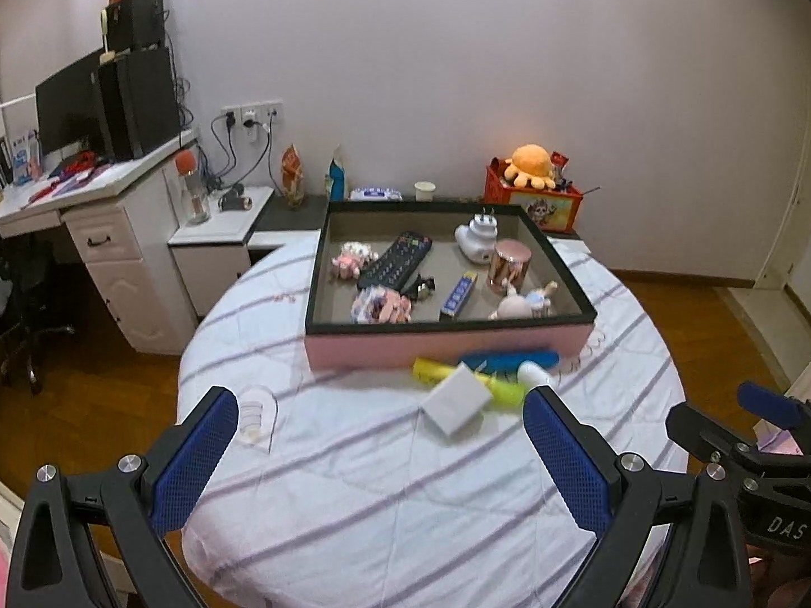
Teleop here, how wide is the white charger at (459,397) so I can set the jaws in centimeters?
Answer: That'd be about 5.0 centimetres.
Compare the depth of the white charger at (459,397) and the remote at (406,253). Which is farther?
Answer: The remote lies farther out.
dist the box at (334,341) to the remote at (406,253) in centimeters?
Answer: Just about 18.3 centimetres.
Looking at this photo, what's the depth of the box at (334,341) in centimeters?
Answer: Around 29.7 centimetres.
